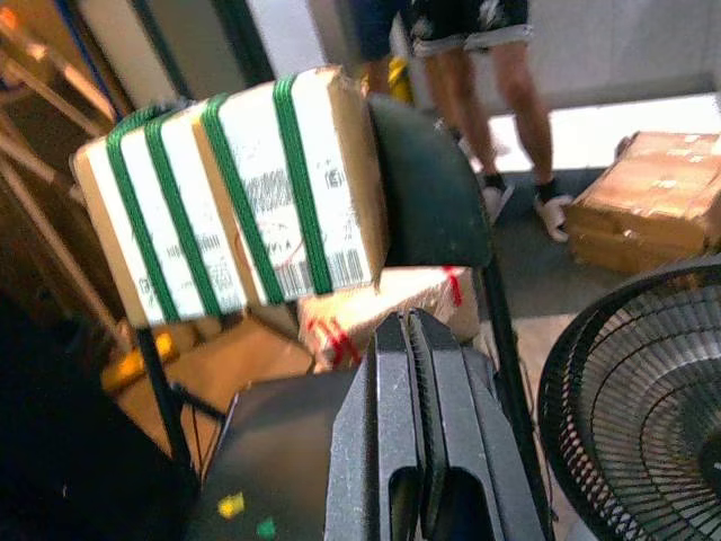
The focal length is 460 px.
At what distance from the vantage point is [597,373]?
39.9 cm

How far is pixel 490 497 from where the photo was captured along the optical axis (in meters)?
0.065

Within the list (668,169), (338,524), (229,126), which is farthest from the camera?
(668,169)

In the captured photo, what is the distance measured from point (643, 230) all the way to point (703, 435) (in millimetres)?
687

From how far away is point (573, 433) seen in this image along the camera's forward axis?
42.1 centimetres

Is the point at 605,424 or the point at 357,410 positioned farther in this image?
the point at 605,424

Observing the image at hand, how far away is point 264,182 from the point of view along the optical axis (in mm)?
365

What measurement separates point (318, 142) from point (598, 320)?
0.914 feet

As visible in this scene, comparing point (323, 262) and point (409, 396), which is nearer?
point (409, 396)

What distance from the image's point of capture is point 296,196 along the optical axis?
1.190 ft

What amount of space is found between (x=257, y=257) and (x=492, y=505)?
1.105 ft

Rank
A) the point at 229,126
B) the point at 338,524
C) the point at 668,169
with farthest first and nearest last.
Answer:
the point at 668,169 > the point at 229,126 > the point at 338,524

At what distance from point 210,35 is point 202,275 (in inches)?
26.64

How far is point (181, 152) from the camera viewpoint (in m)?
0.373

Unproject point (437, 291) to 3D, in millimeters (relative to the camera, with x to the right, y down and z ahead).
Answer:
(153, 59, 916)

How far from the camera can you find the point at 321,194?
0.358 meters

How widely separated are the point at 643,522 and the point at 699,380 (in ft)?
0.468

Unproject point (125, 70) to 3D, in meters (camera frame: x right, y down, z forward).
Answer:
(-0.482, -0.390, 0.928)

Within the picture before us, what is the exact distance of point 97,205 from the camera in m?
0.399

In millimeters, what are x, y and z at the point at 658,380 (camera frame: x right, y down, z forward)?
(239, 96, 365)

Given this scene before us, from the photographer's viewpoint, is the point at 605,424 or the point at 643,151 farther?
the point at 643,151

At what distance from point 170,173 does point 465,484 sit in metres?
0.372

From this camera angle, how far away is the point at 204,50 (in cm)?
87.0
